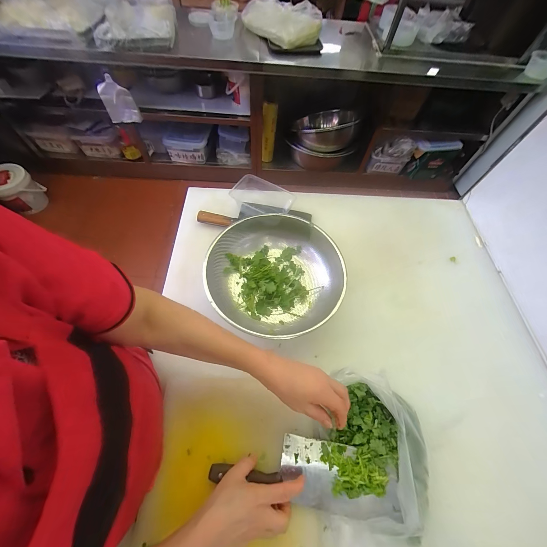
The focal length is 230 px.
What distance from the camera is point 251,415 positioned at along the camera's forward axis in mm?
444

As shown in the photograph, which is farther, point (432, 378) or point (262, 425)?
point (432, 378)

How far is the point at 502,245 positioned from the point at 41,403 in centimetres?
95.5

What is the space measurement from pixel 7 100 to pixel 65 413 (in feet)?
6.37

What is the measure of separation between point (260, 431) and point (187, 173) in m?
1.82

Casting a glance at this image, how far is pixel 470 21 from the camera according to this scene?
1414 millimetres

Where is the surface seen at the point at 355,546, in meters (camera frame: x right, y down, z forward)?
(0.113, 0.378, 0.325)

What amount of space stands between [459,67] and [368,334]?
5.881 ft

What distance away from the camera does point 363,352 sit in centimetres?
52.4

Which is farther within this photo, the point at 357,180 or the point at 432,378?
the point at 357,180

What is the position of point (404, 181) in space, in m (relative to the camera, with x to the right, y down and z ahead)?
(1.037, -0.731, 1.862)

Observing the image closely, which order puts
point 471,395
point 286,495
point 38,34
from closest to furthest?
point 286,495 → point 471,395 → point 38,34

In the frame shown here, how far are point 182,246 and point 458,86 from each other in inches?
72.82

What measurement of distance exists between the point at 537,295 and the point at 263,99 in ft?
5.33

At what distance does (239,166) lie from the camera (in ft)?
6.01

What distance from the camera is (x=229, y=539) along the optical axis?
308mm

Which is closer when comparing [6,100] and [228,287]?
[228,287]

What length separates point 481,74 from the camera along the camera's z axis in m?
1.34

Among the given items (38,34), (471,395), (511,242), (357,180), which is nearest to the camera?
(471,395)

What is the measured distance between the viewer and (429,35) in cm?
135.3

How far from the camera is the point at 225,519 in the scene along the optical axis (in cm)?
31.0

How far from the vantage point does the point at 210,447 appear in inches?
16.35

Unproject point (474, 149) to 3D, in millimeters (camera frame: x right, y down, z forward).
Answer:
(1397, -864, 1637)
